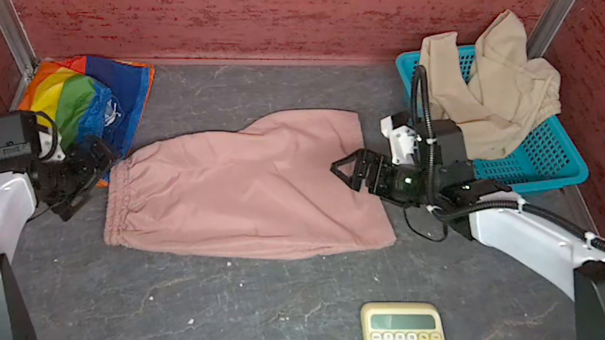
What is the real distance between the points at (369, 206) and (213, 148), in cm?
32.6
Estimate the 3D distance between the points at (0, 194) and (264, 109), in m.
0.66
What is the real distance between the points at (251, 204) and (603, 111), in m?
0.71
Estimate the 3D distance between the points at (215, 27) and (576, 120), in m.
0.81
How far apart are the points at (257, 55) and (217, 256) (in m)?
0.53
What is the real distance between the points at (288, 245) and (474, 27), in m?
0.68
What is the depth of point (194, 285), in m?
0.90
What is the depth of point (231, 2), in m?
1.15
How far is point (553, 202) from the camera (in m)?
1.02
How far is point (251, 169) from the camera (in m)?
1.03
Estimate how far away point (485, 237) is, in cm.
63.8
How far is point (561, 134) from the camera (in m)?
0.99
